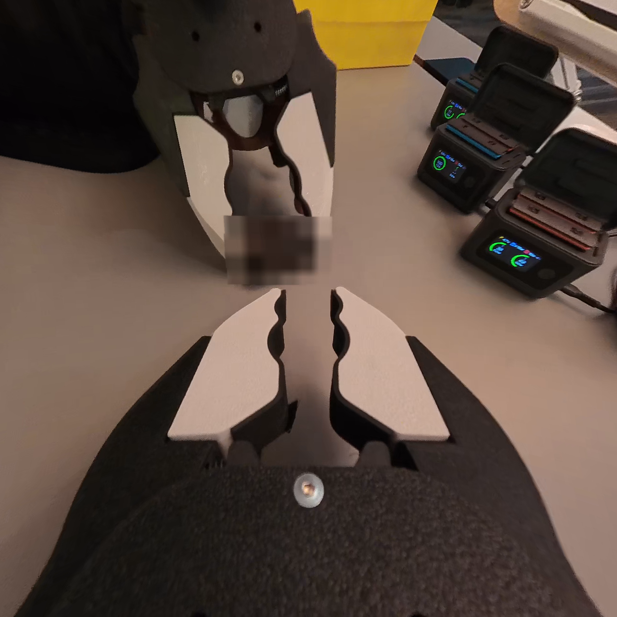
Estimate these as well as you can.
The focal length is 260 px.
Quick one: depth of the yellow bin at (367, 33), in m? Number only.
0.360
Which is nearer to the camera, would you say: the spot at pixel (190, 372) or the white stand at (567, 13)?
spot at pixel (190, 372)
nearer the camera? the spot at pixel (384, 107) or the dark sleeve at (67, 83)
dark sleeve at (67, 83)
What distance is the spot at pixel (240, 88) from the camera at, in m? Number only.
0.138
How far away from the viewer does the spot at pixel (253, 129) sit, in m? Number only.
0.175
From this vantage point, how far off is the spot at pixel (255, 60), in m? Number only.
0.133
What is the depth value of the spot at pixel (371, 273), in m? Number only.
0.214
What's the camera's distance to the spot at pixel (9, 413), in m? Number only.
0.145
